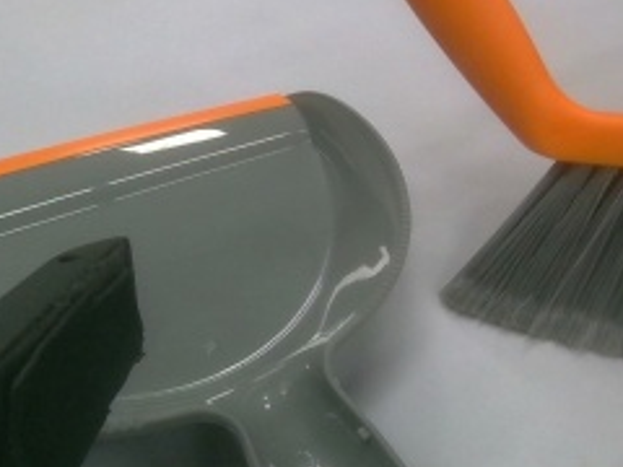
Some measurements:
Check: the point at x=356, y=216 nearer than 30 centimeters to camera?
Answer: Yes
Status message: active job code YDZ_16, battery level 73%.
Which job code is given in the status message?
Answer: YDZ_16
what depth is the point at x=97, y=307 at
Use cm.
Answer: ~7.9 centimeters
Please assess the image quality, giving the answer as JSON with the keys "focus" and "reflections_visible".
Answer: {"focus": "slightly soft", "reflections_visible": true}
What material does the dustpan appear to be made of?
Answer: Smooth, glossy plastic
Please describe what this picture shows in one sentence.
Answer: The picture shows a grey dustpan with an orange edge beside a brush with an orange handle and grey bristles on a pale surface, with a dark gripper finger at the lower left.
